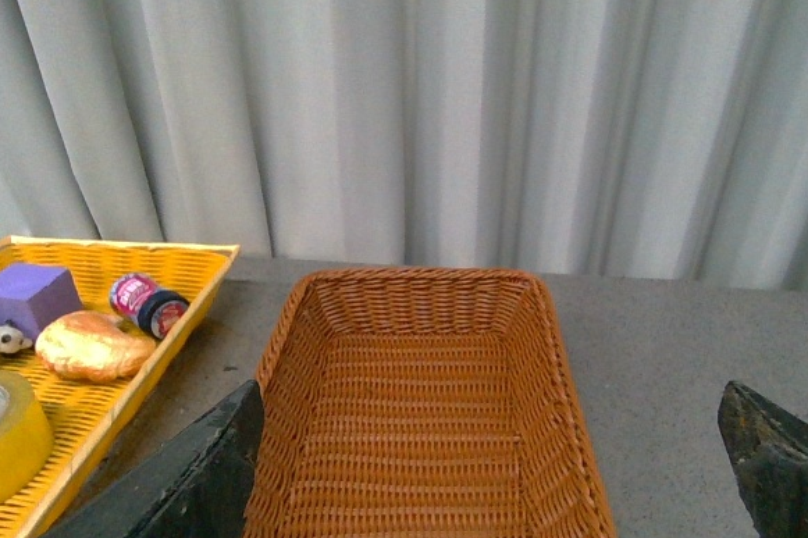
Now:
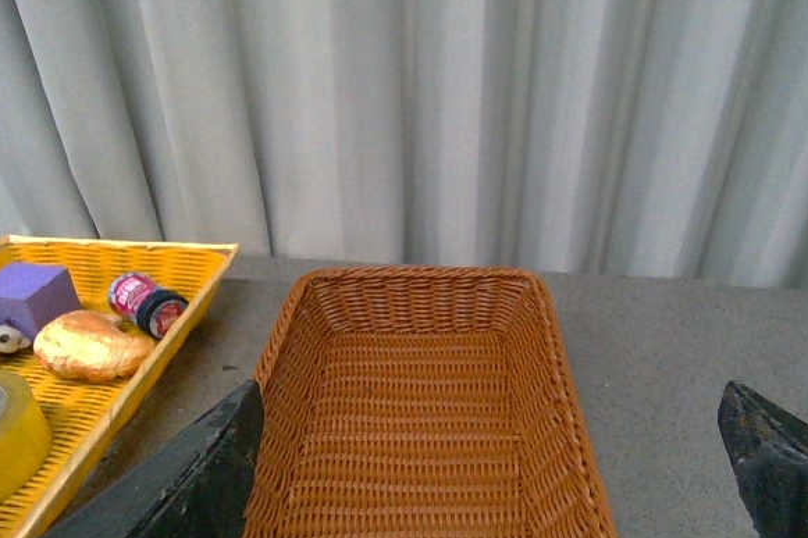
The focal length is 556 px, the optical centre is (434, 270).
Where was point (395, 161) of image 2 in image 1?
[396, 163]
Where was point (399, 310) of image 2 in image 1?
[400, 311]
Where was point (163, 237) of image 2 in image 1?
[164, 237]
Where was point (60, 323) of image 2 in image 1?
[62, 323]
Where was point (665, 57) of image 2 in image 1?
[665, 59]
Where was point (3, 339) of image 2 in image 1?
[5, 340]
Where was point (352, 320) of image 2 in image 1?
[353, 321]
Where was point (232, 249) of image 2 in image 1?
[233, 250]
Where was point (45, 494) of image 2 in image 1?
[46, 494]
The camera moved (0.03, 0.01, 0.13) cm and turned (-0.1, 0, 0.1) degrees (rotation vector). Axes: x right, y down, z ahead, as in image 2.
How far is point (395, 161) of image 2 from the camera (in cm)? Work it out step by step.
Match in image 1: (396, 163)
Lens distortion: small
Corrected for the turn = (396, 163) rotated by (0.1, 0, -0.1) degrees = (396, 162)
Parallax in x = 396 - 395 = 1 px, too small to triangulate
Depth by eye ≈ 65.1 cm
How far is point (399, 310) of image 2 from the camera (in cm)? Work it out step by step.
Match in image 1: (400, 311)
Lens distortion: small
Corrected for the turn = (400, 311) rotated by (0.1, 0, -0.1) degrees = (400, 310)
Parallax in x = 400 - 399 = 1 px, too small to triangulate
Depth by eye ≈ 55.7 cm
